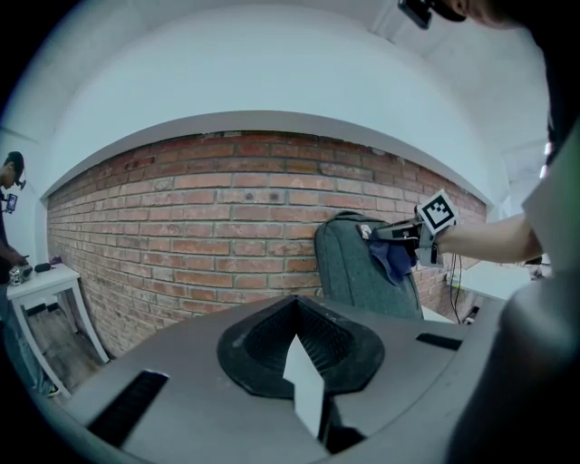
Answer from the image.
The distance from the camera to the point at (x=285, y=313) is 8.9 cm.
The distance separating the point at (x=232, y=216) and the point at (x=239, y=277) is roughly 21.4 cm.
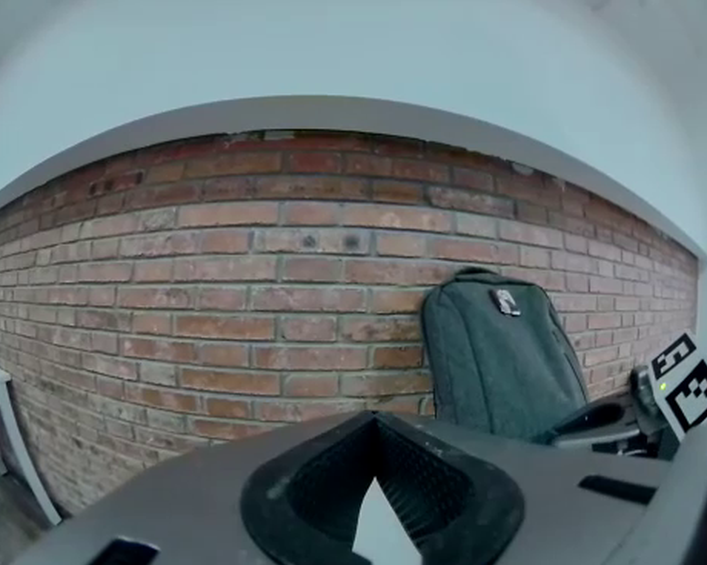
The distance from the camera to the point at (x=524, y=263) is 49.1 cm.
The distance separating the point at (x=511, y=462) and the point at (x=271, y=174) is roughly 54.8 cm.
